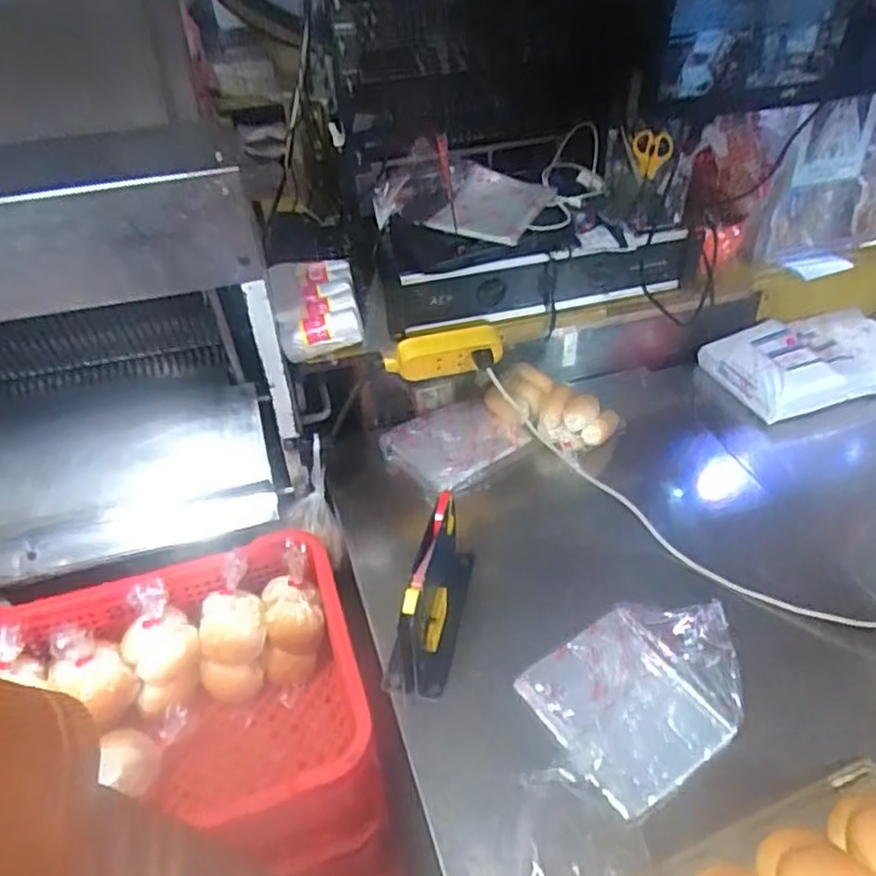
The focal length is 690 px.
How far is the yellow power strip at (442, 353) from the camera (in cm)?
96.2
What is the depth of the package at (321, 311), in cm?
95.8
